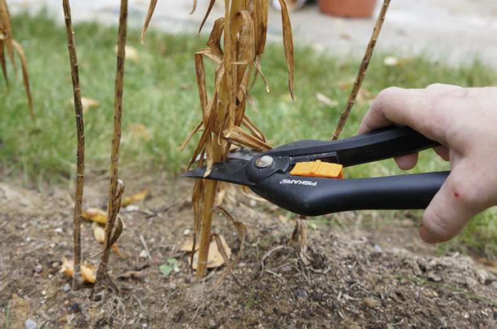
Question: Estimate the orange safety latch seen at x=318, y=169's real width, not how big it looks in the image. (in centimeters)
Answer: Probably around 1.0 cm.

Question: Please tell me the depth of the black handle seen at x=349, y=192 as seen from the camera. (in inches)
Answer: That's 16.7 in.

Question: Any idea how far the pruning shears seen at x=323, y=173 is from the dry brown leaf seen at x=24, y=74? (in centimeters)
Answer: The distance is about 26.9 cm.

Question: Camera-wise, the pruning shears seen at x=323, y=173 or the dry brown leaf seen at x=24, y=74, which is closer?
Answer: The pruning shears, it seems.

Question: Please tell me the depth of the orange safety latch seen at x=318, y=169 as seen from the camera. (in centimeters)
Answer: The depth is 45.1 cm.

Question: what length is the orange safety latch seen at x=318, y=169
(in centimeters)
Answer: around 3.0 cm

